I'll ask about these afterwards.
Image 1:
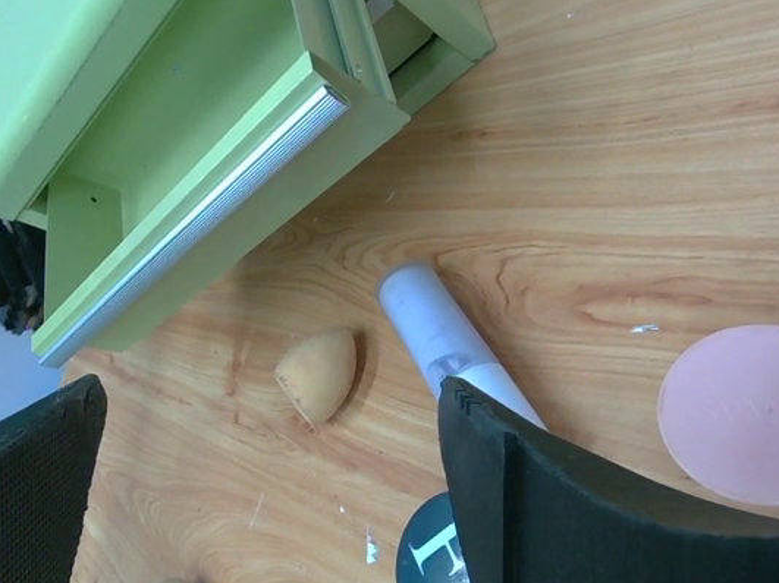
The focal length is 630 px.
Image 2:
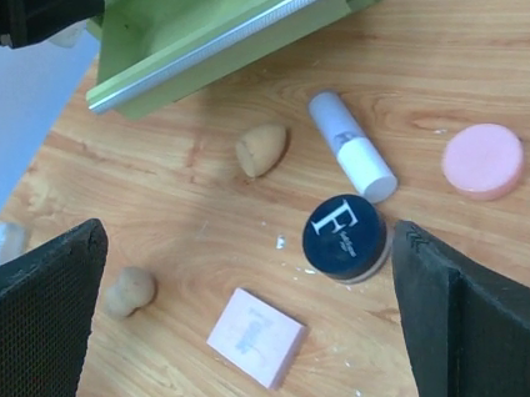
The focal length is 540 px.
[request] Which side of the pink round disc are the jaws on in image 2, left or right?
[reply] Left
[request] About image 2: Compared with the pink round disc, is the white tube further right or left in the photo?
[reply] Left
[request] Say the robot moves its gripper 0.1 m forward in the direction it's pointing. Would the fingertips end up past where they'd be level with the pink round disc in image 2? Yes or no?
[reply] No
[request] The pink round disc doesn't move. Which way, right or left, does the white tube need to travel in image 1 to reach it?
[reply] Right
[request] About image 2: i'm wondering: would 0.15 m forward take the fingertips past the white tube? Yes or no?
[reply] No
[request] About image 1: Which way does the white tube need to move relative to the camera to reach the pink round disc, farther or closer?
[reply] Closer
